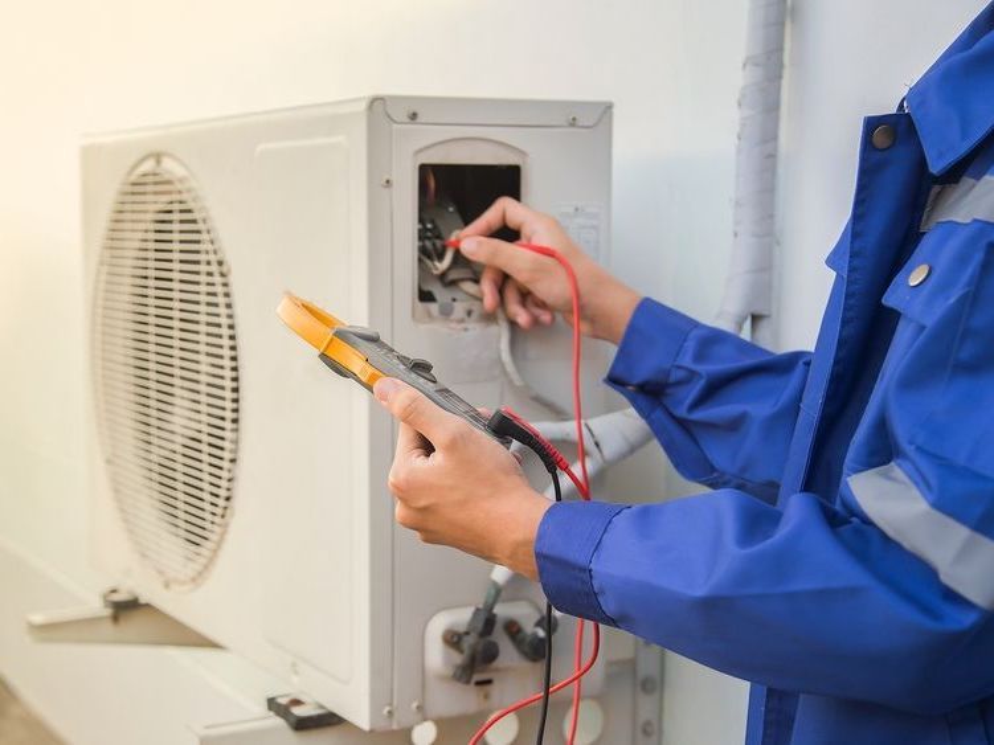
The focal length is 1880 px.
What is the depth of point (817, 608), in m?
1.21
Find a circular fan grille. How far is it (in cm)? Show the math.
Location: (166, 369)
Endpoints: (158, 155), (178, 584)
Size in the image = √((178 − 158)² + (584 − 155)²) = 429 px
Real size ≈ 43.7 cm
Depth = focal length × real size / size in the image = 1880 × 43.7 / 429 = 191.5 cm
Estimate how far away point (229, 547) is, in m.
1.84
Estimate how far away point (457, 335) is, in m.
1.64
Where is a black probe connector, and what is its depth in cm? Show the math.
Location: (526, 438)
Endpoints: (493, 416), (561, 465)
Size in the image = √((561 − 493)² + (465 − 416)²) = 84 px
Real size ≈ 6.2 cm
Depth = focal length × real size / size in the image = 1880 × 6.2 / 84 = 138.8 cm
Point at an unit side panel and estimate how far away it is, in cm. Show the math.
Location: (471, 348)
Endpoints: (424, 713), (524, 131)
Size in the image = √((524 − 424)² + (713 − 131)²) = 591 px
Real size ≈ 51.9 cm
Depth = focal length × real size / size in the image = 1880 × 51.9 / 591 = 165.1 cm
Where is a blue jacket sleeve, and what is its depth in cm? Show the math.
Location: (711, 397)
Endpoints: (629, 326), (782, 461)
Size in the image = √((782 − 629)² + (461 − 326)²) = 204 px
Real size ≈ 17.5 cm
Depth = focal length × real size / size in the image = 1880 × 17.5 / 204 = 161.3 cm
